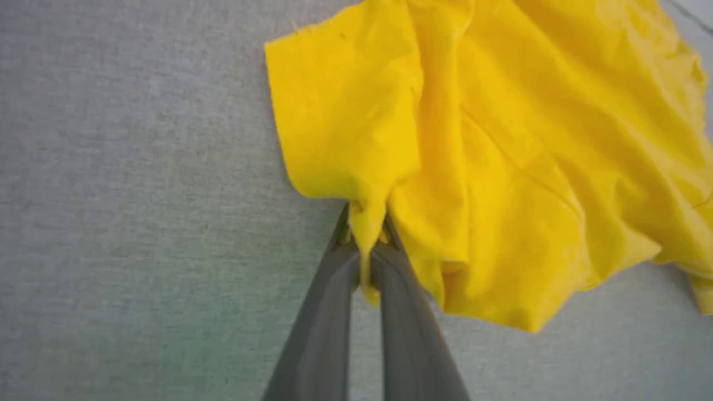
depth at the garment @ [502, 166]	13 centimeters.
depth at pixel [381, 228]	9 centimeters.
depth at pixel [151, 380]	9 centimeters.
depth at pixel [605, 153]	15 centimeters.
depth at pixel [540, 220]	12 centimeters.
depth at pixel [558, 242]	11 centimeters.
